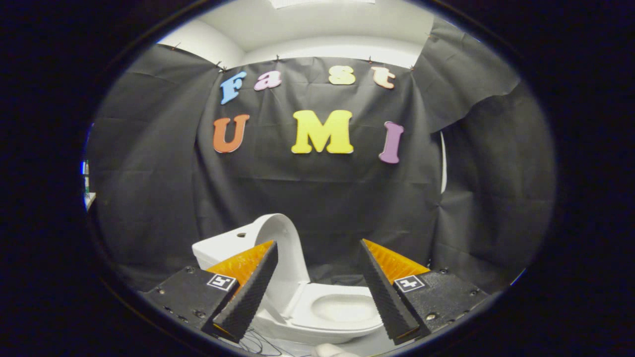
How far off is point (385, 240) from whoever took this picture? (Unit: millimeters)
Point (385, 240) sits about 1032 millimetres away.
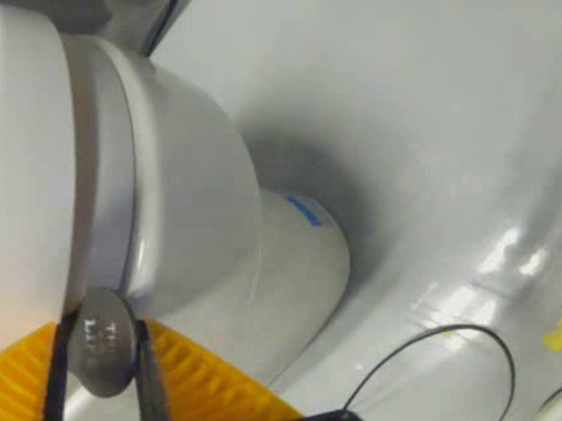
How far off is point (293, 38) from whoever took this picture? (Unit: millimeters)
Point (293, 38) sits about 660 millimetres away.
